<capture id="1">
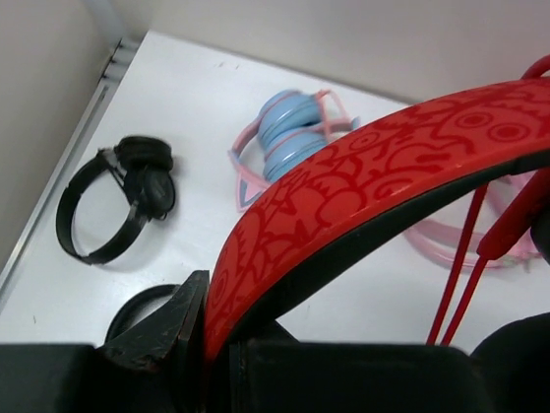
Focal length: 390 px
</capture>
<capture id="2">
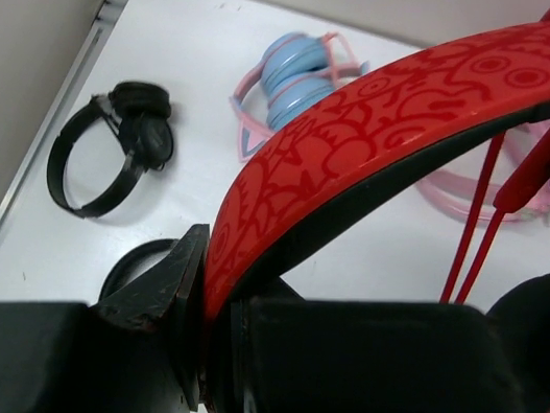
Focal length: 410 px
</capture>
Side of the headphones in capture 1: left.
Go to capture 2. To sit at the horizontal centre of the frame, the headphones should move right.
